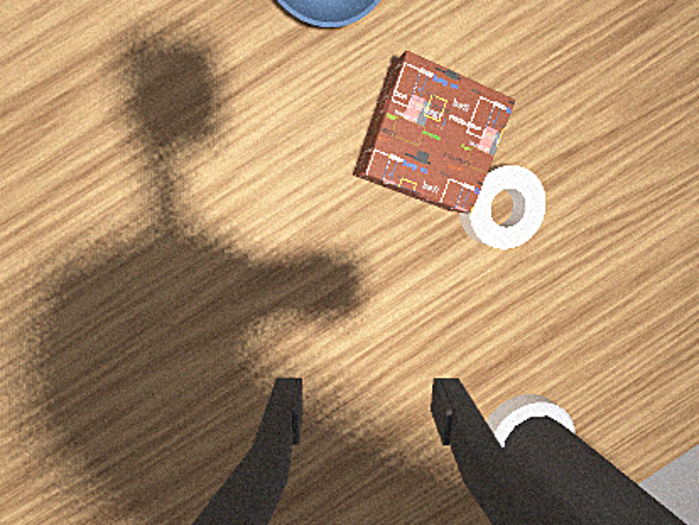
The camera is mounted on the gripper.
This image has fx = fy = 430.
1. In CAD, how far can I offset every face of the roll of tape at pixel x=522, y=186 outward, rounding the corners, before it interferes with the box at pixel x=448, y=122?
0.6 cm
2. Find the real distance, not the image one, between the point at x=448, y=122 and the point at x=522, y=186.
9.2 cm
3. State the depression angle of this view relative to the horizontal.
74°
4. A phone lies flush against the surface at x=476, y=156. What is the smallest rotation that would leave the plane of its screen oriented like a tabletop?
0°
